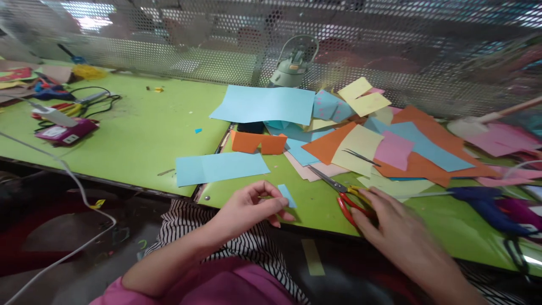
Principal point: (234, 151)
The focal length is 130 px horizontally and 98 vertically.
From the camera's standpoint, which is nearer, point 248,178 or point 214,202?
point 214,202

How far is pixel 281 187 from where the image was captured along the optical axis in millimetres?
188

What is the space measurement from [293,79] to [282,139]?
0.928 ft

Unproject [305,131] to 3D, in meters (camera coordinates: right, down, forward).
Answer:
(0.214, -0.080, 0.405)

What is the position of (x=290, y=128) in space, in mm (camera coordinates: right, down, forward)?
(171, -93, 407)

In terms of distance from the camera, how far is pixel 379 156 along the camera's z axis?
0.361 m

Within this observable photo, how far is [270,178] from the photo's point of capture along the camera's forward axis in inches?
11.54

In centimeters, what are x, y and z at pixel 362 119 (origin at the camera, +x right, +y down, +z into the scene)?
(44.3, -14.7, 46.4)

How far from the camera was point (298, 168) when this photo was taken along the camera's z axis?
1.028ft

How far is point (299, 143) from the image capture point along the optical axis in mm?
370

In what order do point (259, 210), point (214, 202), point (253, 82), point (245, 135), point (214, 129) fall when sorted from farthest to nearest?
1. point (253, 82)
2. point (214, 129)
3. point (245, 135)
4. point (214, 202)
5. point (259, 210)

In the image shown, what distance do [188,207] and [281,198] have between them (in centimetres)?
41.2

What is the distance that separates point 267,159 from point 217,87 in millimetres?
458

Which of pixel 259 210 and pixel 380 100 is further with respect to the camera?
pixel 380 100

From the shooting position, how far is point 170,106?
0.455 meters

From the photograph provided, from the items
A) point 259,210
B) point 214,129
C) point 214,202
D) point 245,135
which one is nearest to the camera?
point 259,210

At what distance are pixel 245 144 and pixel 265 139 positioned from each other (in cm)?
5.1

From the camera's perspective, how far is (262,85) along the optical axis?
1.799ft

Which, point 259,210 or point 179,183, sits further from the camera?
point 179,183

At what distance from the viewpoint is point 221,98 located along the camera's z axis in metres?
0.498

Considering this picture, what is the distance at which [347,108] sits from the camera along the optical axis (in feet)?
1.289

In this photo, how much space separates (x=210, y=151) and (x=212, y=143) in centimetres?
3.3

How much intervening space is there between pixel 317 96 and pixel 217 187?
442 millimetres
